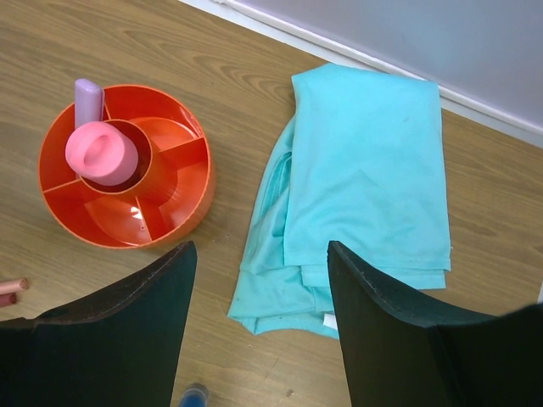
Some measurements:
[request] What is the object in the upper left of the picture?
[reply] It is a round orange container divided into compartments.
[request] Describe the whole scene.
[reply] The view looks down on a wood-grain surface, with two dark gripper fingers reaching in from the bottom edge. A round orange divided container holding a pink item and a purple item sits on the left, and a folded light teal cloth lies to its right. A few small objects are partly visible near the lower left and bottom edges, and a pale greyish surface runs along the top right.
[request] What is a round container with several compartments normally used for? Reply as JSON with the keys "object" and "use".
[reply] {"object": "round container with compartments", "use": "holding small items and keeping them sorted"}
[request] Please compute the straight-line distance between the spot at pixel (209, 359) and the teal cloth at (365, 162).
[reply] about 11.1 inches
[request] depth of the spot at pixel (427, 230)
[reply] about 15.0 inches
